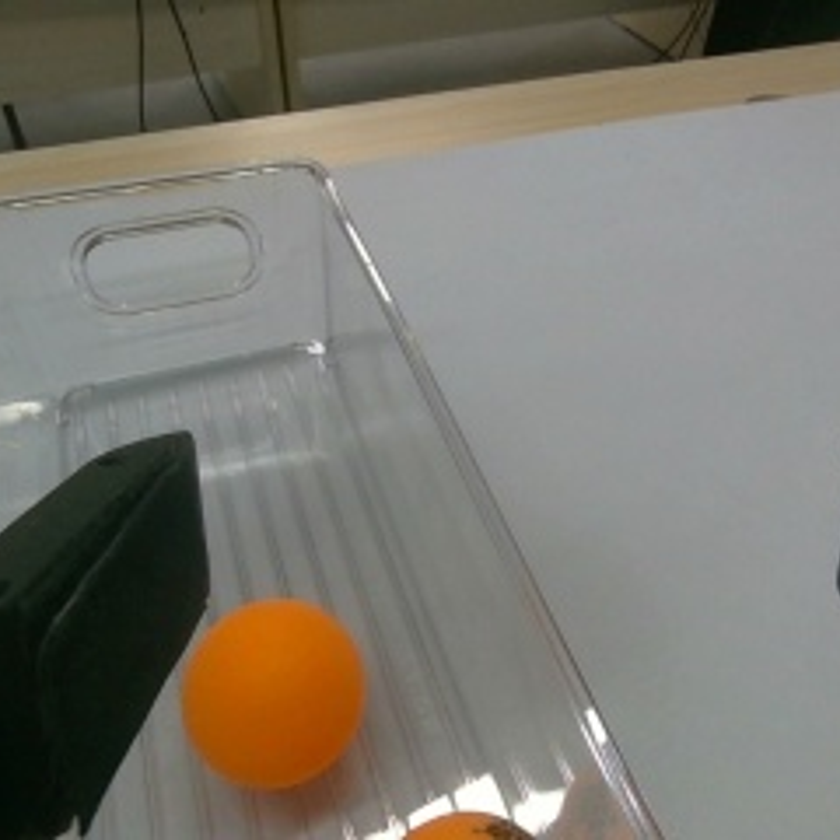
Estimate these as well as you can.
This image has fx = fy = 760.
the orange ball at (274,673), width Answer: 1.5 in
